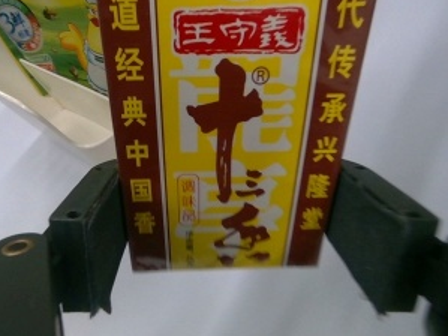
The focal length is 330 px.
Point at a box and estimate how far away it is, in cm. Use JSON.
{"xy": [234, 56], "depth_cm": 6.7}
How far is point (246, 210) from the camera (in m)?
0.083
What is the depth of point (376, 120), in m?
0.206
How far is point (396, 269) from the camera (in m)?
0.065
